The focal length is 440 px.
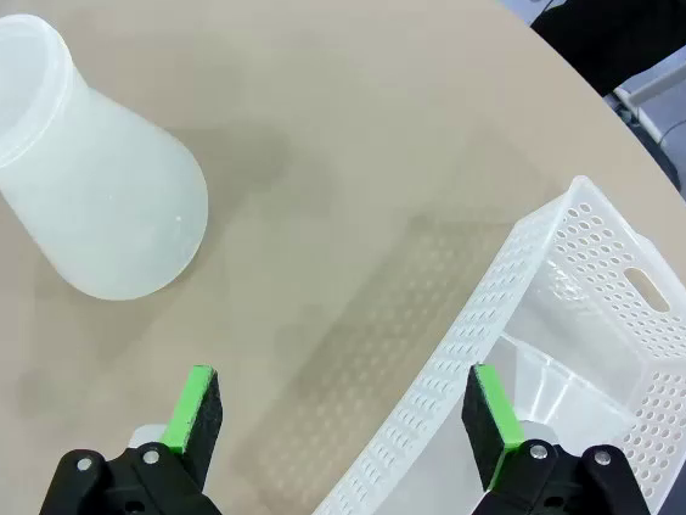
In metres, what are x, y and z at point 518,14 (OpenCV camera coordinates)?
(0.675, -0.921, 1.404)

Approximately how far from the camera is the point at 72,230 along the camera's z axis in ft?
0.458

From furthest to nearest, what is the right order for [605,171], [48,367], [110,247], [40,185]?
[605,171] > [48,367] > [110,247] > [40,185]

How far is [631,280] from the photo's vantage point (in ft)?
1.047

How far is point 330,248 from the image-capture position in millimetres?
268

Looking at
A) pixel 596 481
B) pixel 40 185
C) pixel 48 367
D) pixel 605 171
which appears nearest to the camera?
pixel 596 481

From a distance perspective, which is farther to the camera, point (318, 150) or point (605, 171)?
point (605, 171)

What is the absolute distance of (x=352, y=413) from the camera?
0.846 ft

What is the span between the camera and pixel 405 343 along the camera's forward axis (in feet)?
0.886

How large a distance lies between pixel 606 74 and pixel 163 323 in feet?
3.148

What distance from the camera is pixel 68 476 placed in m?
0.081

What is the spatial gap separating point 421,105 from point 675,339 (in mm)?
268

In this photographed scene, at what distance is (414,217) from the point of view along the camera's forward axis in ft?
0.925

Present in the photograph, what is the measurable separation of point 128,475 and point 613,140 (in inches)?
16.33

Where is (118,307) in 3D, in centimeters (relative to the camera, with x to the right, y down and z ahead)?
(-13.3, 3.0, 23.7)

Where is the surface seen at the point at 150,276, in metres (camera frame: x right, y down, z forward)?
(-0.101, 0.010, 0.217)

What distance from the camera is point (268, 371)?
0.251m

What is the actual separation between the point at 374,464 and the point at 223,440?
9.0cm

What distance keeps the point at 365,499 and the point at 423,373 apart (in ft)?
0.304

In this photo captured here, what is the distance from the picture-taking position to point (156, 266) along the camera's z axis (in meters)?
0.213

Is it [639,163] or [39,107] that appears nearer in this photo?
[39,107]

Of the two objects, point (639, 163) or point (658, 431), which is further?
point (639, 163)

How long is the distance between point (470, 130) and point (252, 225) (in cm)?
16.8
